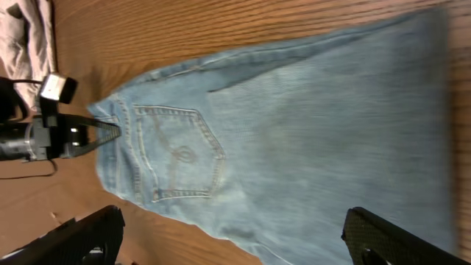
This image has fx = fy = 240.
the denim located at (285, 132) offset left or right of the fingertips: right by 4.8 centimeters
the denim located at (285, 132) along-axis offset from the fingertips: 13.3 centimeters
